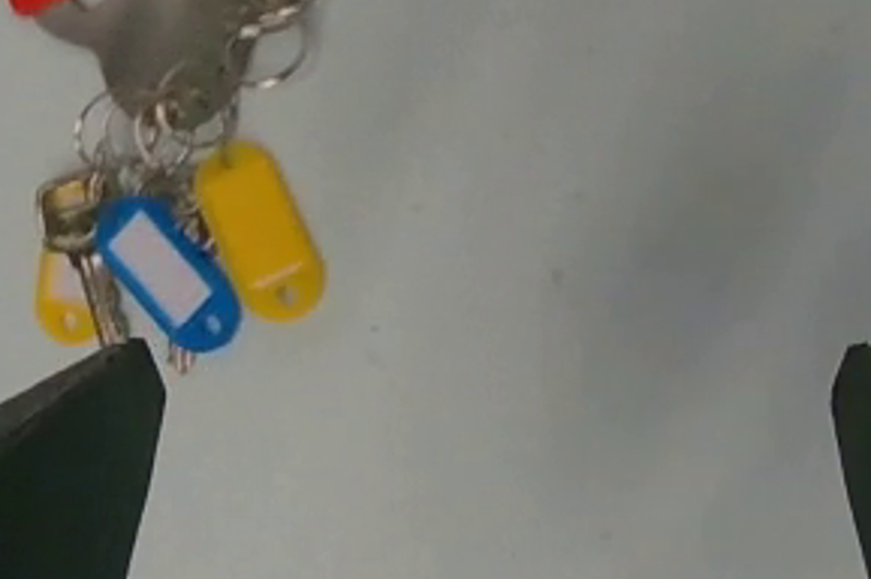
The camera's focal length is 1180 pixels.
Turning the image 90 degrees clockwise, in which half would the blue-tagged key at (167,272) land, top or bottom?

top

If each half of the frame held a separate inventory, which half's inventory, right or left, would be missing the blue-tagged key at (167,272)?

right

